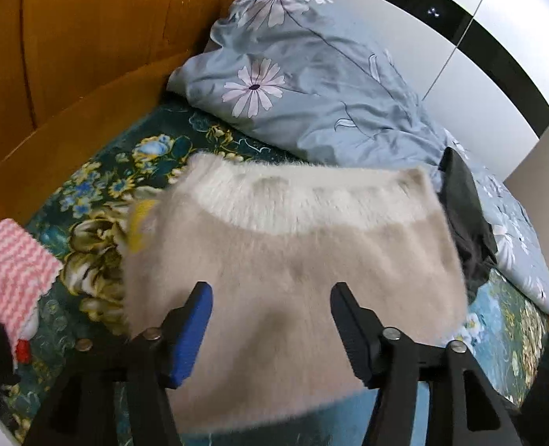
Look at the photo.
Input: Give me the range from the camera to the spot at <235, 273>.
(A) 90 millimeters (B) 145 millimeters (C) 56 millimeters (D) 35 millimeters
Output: B
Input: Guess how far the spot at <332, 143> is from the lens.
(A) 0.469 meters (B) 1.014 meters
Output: A
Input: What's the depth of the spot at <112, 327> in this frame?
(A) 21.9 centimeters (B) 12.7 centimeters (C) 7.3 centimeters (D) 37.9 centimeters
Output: A
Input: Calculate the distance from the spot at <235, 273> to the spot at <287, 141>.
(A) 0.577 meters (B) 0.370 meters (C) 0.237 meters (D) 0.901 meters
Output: B
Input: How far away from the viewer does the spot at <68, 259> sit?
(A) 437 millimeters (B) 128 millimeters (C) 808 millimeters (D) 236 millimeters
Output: D
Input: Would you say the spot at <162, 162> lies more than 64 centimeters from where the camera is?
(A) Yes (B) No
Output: B
